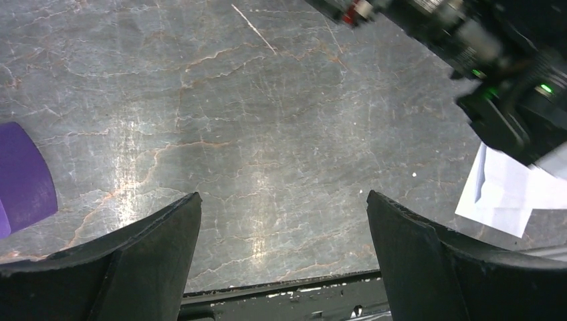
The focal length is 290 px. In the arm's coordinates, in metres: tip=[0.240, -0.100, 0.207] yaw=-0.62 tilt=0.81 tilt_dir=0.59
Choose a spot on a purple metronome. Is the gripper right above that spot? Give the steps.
Purple metronome: at (23, 176)
Going straight down, the gripper lands at: (225, 155)
Offset right in the image ≈ -0.175 m
Offset up in the image ≈ -0.007 m
Image right, in the arm's axes = (cos(yaw), sin(yaw)) = (cos(-0.62), sin(-0.62)) = (0.814, -0.581)
Image up, in the arm's axes = (-sin(yaw), cos(yaw)) = (0.581, 0.814)
Move = offset right · image right + offset up · image up = -0.175 · (0.814, -0.581) + (-0.007) · (0.581, 0.814) = (-0.147, 0.096) m
Target = tip + move = (0.240, -0.100) + (-0.147, 0.096) = (0.093, -0.004) m
Length of the move = √((-0.147)² + 0.096²) = 0.176 m
Lined up (within 0.02 m)? 0.176 ≥ 0.02, so no
